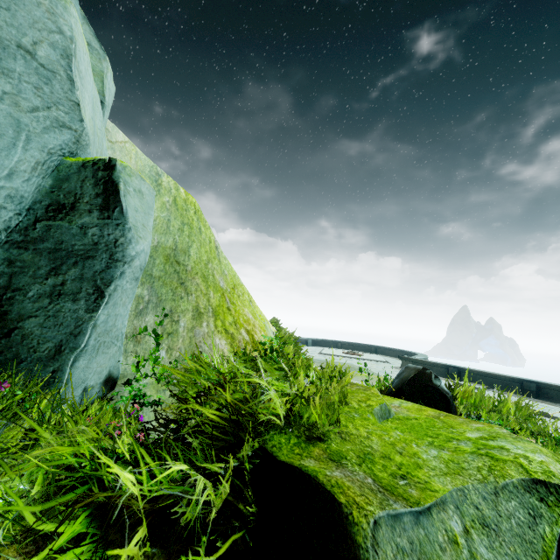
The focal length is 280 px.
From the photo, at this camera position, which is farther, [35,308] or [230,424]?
[35,308]

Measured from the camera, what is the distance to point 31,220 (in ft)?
9.56

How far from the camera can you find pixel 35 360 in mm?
2697

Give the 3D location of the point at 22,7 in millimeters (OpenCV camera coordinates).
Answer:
(-2513, -2658, 2730)

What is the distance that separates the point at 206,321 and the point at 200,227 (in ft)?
7.93

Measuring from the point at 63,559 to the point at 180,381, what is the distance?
157 cm

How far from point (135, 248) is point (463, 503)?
3.58 metres

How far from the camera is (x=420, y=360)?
19188mm

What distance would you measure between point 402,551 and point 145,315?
13.7ft

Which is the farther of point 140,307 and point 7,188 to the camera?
point 140,307

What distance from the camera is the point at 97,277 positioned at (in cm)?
303

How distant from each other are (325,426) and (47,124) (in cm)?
399

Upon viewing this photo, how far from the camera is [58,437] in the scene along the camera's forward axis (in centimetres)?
106

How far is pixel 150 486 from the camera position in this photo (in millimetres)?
1009

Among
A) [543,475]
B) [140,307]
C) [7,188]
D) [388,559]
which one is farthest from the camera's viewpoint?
[140,307]

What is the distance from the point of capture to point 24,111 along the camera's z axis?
279 cm

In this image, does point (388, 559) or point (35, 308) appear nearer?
point (388, 559)

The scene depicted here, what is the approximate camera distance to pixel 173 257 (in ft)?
17.5

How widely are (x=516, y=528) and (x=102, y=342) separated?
365 cm

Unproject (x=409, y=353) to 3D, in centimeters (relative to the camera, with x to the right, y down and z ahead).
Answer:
(1208, 679, 2603)

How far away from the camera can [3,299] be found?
2688 mm

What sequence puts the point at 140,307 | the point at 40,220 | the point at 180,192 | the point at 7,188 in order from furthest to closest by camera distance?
the point at 180,192 > the point at 140,307 > the point at 40,220 > the point at 7,188

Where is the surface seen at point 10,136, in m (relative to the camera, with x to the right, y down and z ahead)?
(-2.61, -1.38, 2.71)
